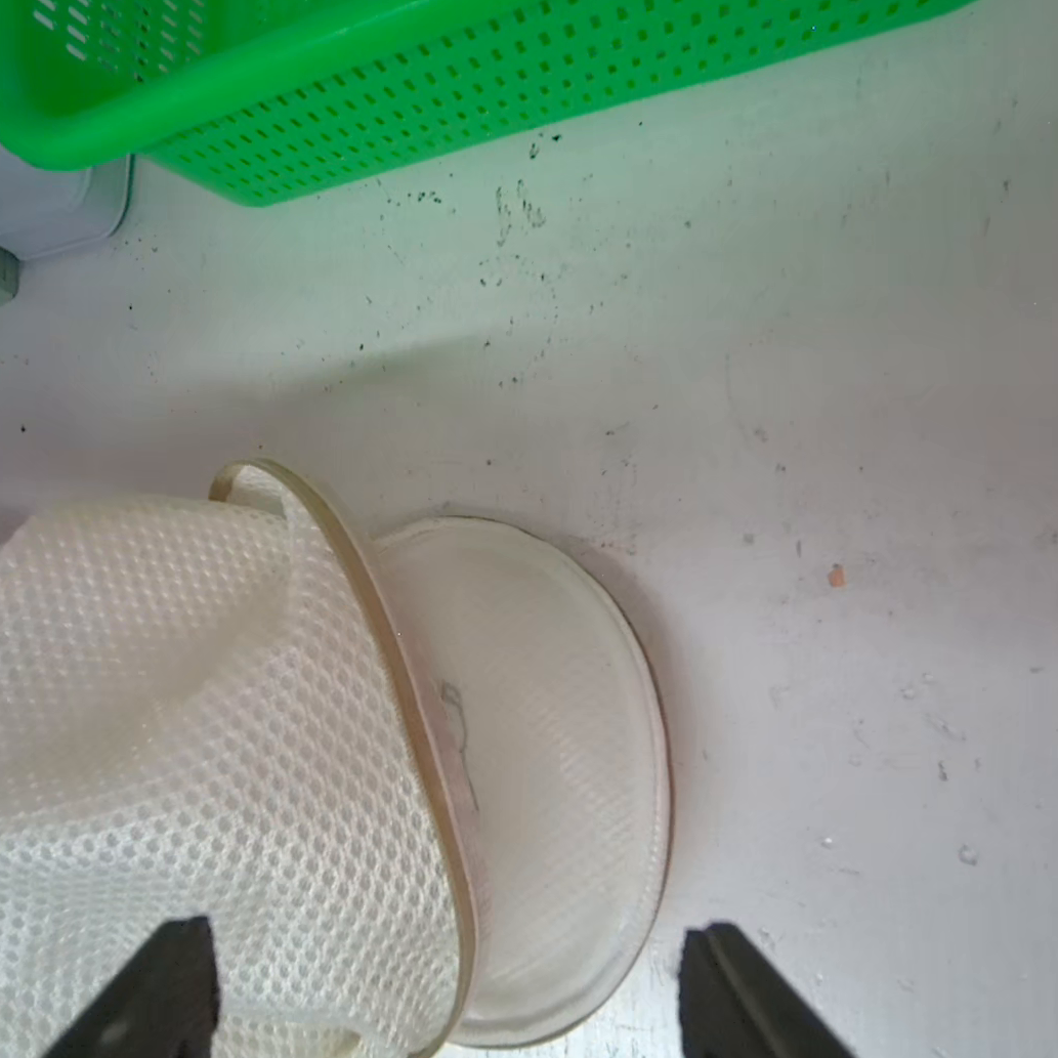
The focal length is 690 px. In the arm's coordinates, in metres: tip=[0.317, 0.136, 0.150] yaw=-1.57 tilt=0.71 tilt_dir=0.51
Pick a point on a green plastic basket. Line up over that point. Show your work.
Green plastic basket: pixel (286, 75)
Where the gripper would land: (637, 800)
Offset right in the image ~ -0.076 m
Offset up in the image ~ 0.192 m
Image right, in the arm's axes = (cos(yaw), sin(yaw)) = (cos(-1.57), sin(-1.57)) = (0.001, -1.000)
Image up, in the arm's axes = (-sin(yaw), cos(yaw)) = (1.000, 0.001)
Move = offset right * image right + offset up * image up = -0.076 * (0.001, -1.000) + 0.192 * (1.000, 0.001) = (0.192, 0.076) m
Goal = tip + move = (0.317, 0.136) + (0.192, 0.076) = (0.509, 0.212) m
Distance to move = sqrt(0.192**2 + 0.076**2) = 0.206 m
Already lined up (within 0.02 m)? 0.206 >= 0.02, so no
